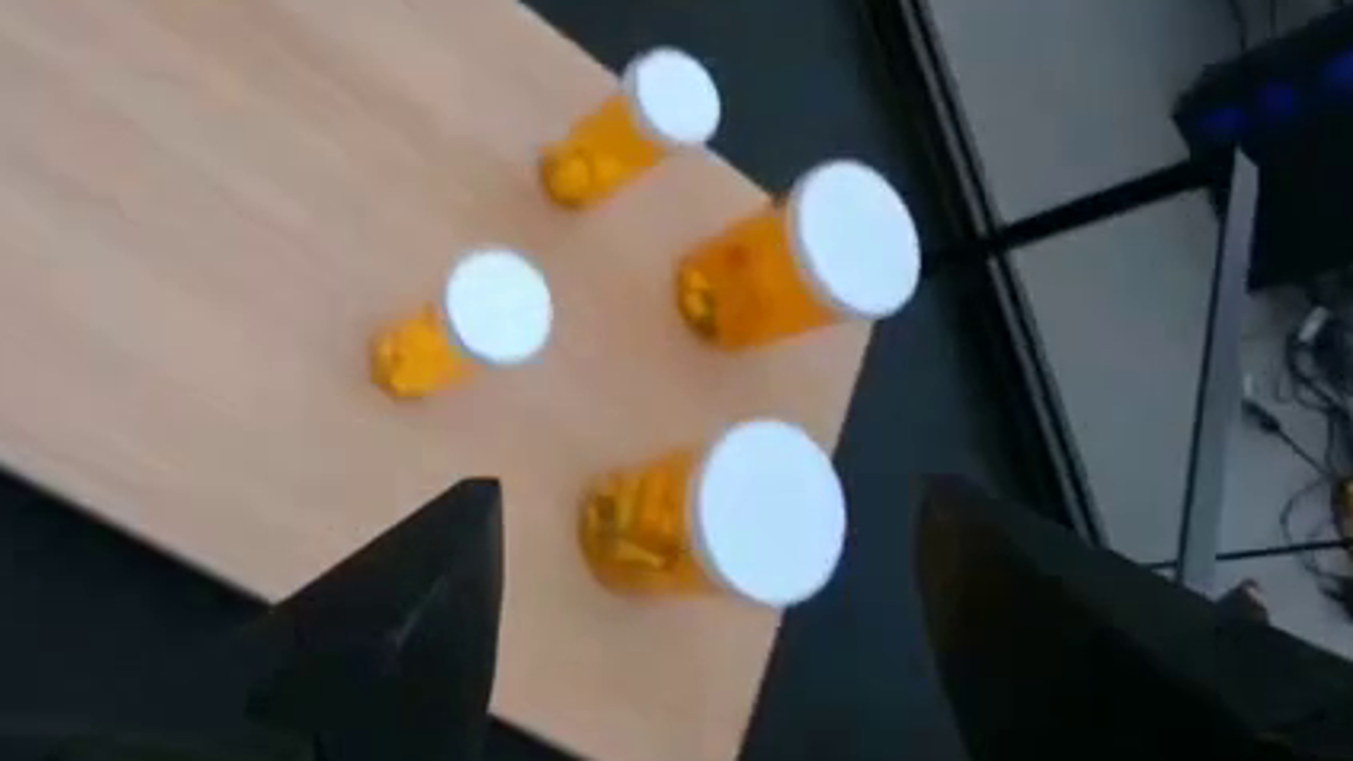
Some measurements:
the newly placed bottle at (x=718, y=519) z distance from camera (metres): 0.244
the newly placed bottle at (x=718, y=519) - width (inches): 1.4
